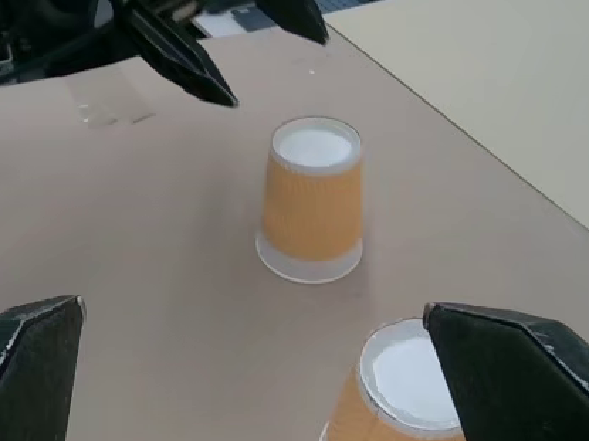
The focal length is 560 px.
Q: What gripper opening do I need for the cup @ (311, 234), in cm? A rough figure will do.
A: 6 cm
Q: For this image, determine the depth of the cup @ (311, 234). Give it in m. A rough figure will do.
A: 0.33 m
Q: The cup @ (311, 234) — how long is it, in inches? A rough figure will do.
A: 4 in
